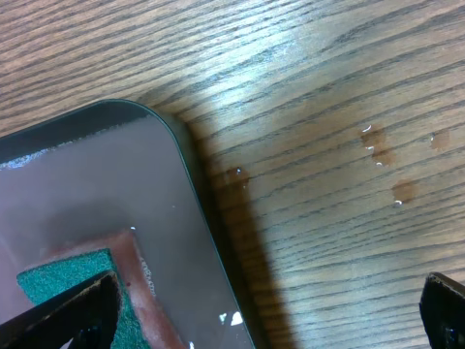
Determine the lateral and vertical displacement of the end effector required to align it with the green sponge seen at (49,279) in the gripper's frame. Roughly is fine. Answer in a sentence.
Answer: It's 116 mm left and 48 mm down in the gripper's frame.
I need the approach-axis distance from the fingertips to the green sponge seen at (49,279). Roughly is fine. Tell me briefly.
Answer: Roughly 54 mm.
